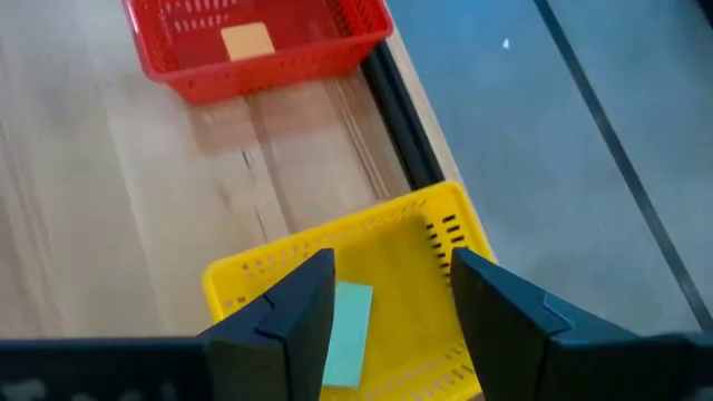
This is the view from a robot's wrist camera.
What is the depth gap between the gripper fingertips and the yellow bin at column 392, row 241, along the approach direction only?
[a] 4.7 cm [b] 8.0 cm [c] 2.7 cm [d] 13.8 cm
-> d
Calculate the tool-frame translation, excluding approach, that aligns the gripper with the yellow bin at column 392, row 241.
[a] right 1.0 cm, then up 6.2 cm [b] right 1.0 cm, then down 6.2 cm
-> b
